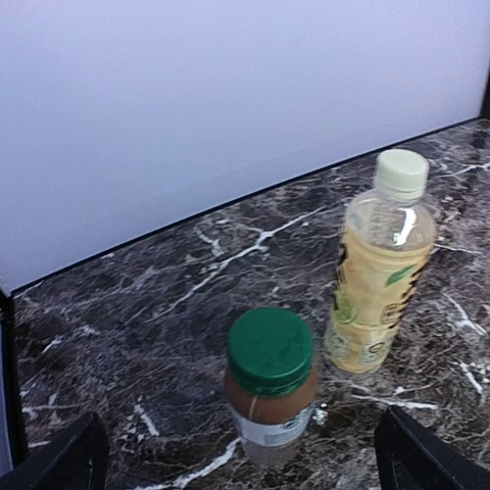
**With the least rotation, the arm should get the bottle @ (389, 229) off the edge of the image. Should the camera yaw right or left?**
Left.

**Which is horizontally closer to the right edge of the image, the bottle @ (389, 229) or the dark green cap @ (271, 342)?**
The bottle.

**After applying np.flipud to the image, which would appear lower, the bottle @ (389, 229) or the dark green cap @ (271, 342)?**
The bottle.

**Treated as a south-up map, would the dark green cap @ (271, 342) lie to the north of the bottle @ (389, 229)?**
Yes.

